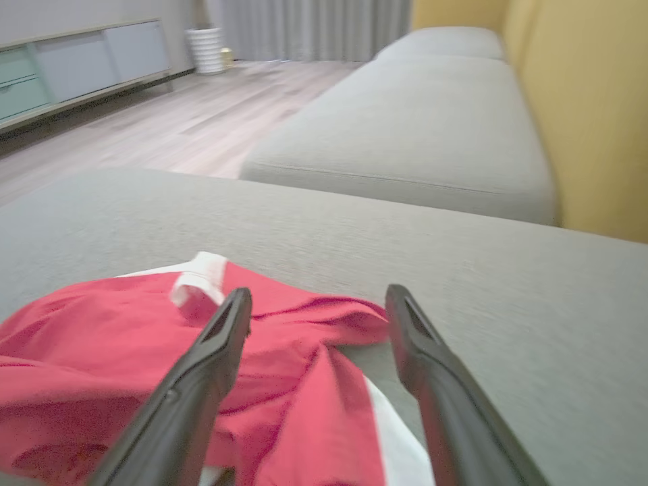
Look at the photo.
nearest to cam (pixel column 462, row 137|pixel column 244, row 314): pixel column 244, row 314
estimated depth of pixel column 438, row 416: 67 mm
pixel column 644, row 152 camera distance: 393 mm
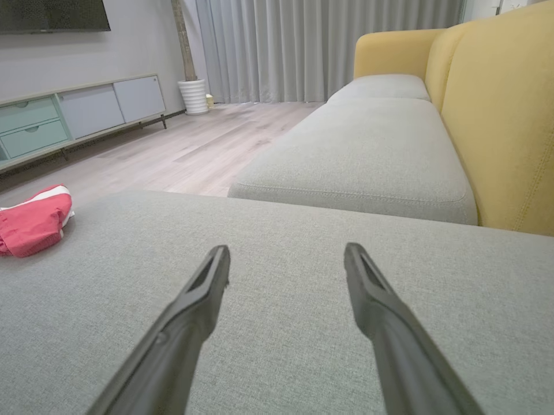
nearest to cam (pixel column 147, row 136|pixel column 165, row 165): pixel column 165, row 165
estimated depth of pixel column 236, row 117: 3202 mm
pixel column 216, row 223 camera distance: 444 mm
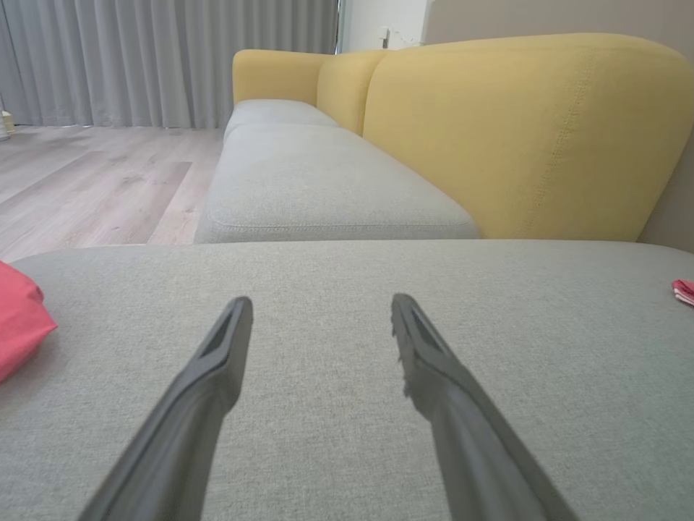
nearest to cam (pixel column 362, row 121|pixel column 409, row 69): pixel column 409, row 69
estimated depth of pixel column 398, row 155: 1238 mm
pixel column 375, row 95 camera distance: 1469 mm
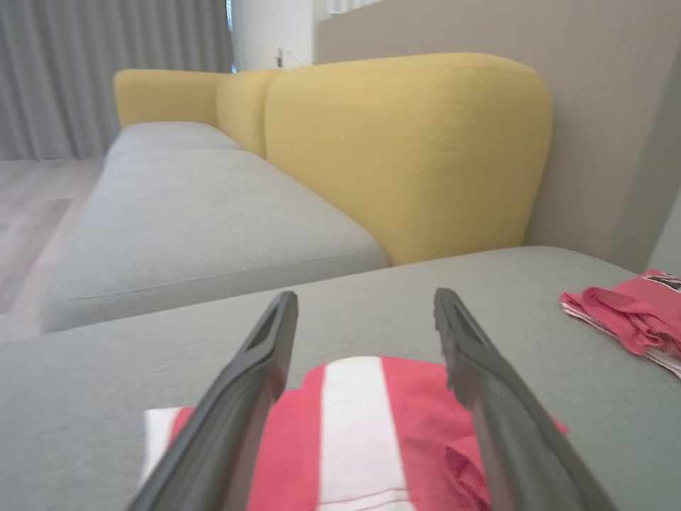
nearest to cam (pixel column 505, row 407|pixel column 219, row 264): pixel column 505, row 407
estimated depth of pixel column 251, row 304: 402 mm
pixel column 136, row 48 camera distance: 3027 mm
